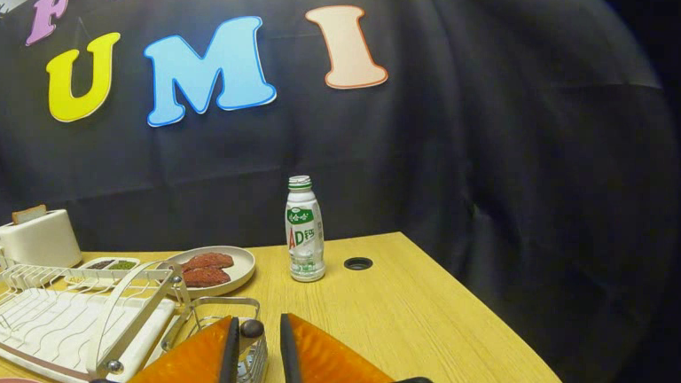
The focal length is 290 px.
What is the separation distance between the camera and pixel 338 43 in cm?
64.7

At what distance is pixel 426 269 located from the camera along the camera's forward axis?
0.499m

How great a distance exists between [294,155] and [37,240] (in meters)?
0.643

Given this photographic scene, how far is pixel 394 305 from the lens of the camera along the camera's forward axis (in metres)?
0.385

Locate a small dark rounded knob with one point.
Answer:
(252, 328)

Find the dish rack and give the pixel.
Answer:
[58,317]

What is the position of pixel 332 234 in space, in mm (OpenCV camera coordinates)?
(-16, 121, 712)

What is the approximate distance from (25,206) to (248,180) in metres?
0.808

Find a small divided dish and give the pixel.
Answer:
[111, 264]

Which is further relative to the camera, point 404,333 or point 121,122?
point 121,122

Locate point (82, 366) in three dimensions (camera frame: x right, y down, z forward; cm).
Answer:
(-27.6, 23.7, 16.9)

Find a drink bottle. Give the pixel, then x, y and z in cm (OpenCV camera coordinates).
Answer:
[304, 229], at (-5.6, 6.8, 45.3)

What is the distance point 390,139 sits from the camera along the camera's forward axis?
704mm

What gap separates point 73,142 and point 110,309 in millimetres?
735

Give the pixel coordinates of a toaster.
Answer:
[36,238]

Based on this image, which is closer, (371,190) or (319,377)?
(319,377)

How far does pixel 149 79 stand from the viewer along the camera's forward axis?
0.586m

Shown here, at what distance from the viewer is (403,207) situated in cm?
73.6

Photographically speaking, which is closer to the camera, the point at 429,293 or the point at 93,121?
the point at 429,293

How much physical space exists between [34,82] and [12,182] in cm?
42.1

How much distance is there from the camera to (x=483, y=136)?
67.0 cm

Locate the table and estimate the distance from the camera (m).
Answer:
(439, 335), 0.298 m

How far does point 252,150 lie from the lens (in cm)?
65.5
